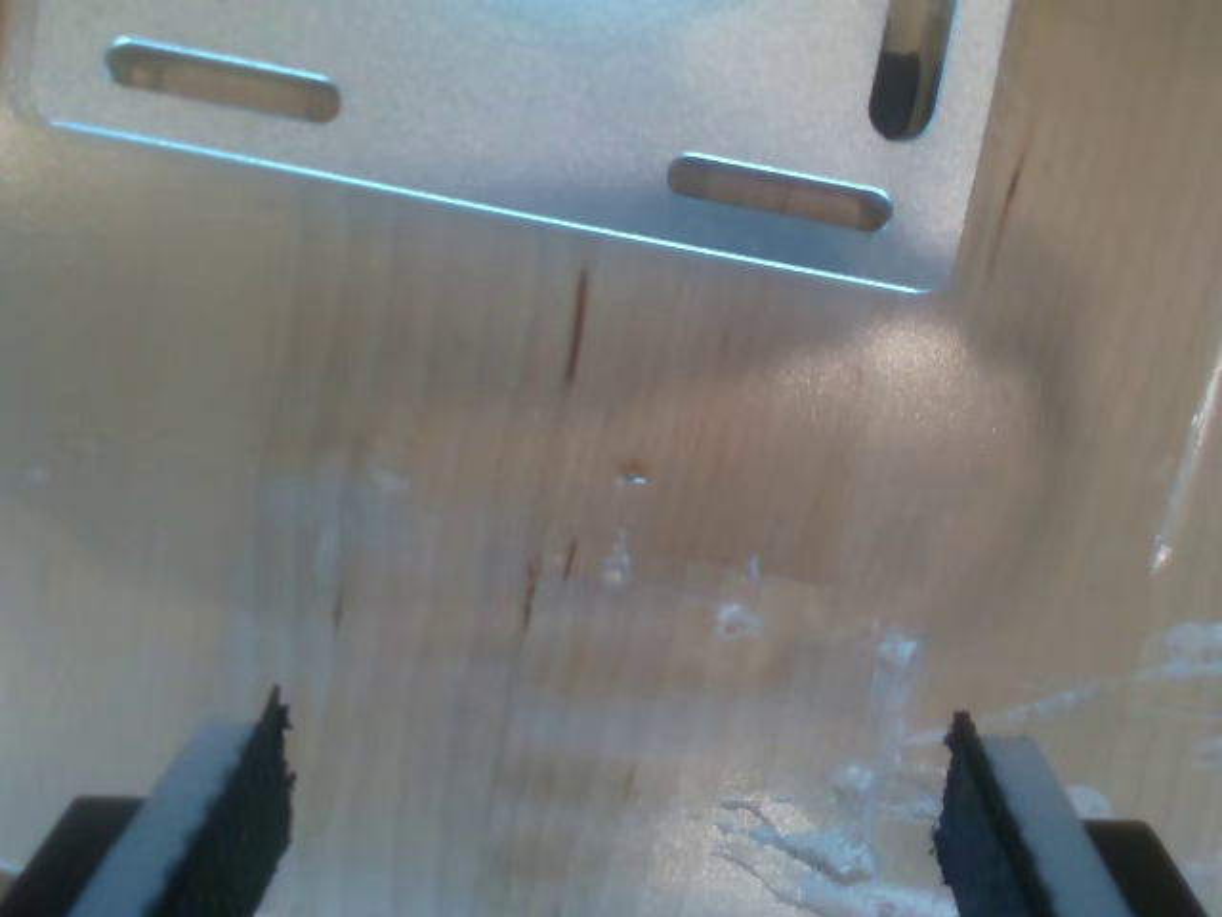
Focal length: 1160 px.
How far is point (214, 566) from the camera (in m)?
0.173
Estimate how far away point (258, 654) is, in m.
0.175
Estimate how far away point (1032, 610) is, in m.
0.178
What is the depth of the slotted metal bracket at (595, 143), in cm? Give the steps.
Real size: about 10.9 cm
Endpoints: (184, 143), (980, 143)
Size in pixels = 980 - 184 = 796 px
Depth = focal length * real size / size in pixels = 1160 * 10.9 / 796 = 15.9 cm
